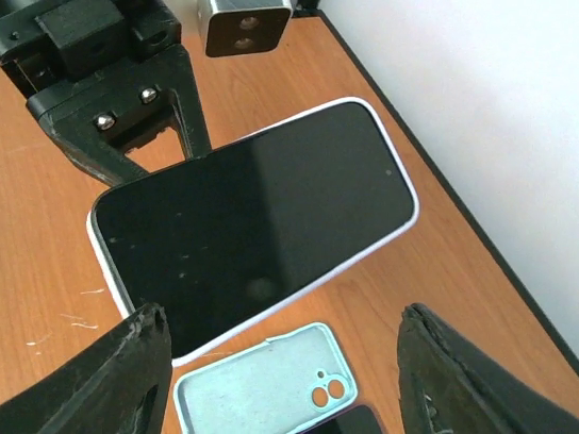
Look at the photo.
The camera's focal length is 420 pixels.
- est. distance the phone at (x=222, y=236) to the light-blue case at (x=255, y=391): 242mm
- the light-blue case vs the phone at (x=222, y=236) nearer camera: the phone
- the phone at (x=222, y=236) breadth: 72mm
